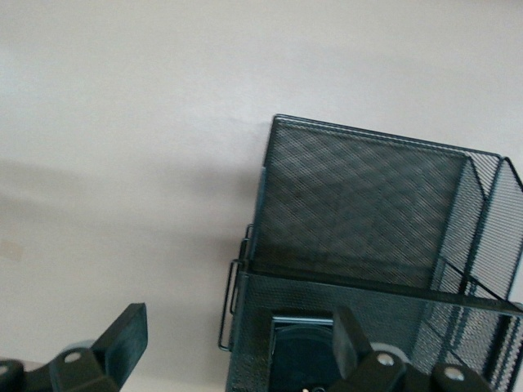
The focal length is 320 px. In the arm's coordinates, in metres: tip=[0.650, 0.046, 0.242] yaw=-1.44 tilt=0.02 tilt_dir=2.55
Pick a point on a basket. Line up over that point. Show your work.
Basket: pixel (368, 204)
Going straight down, the gripper lands at: (252, 242)
Error right in the image ≈ 0.143 m
Error up in the image ≈ 0.018 m
Image right, in the arm's axes = (cos(yaw), sin(yaw)) = (cos(-1.44), sin(-1.44)) = (0.130, -0.991)
Image up, in the arm's axes = (-sin(yaw), cos(yaw)) = (0.991, 0.130)
Move = error right × image right + error up × image up = 0.143 × (0.130, -0.991) + 0.018 × (0.991, 0.130) = (0.036, -0.139) m
New position = tip + move = (0.650, 0.046) + (0.036, -0.139) = (0.686, -0.093) m
Length of the move = √(0.036² + (-0.139)²) = 0.144 m
Lined up before the move (within 0.02 m)? 0.144 ≥ 0.02, so no
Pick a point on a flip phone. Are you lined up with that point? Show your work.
Flip phone: pixel (304, 356)
Going straight down, the gripper lands at: (252, 242)
Error right in the image ≈ 0.046 m
Error up in the image ≈ -0.098 m
Image right, in the arm's axes = (cos(yaw), sin(yaw)) = (cos(-1.44), sin(-1.44)) = (0.130, -0.991)
Image up, in the arm's axes = (-sin(yaw), cos(yaw)) = (0.991, 0.130)
Move = error right × image right + error up × image up = 0.046 × (0.130, -0.991) + (-0.098) × (0.991, 0.130) = (-0.091, -0.058) m
New position = tip + move = (0.650, 0.046) + (-0.091, -0.058) = (0.559, -0.012) m
Length of the move = √((-0.091)² + (-0.058)²) = 0.108 m
Lined up (within 0.02 m)? 0.108 ≥ 0.02, so no
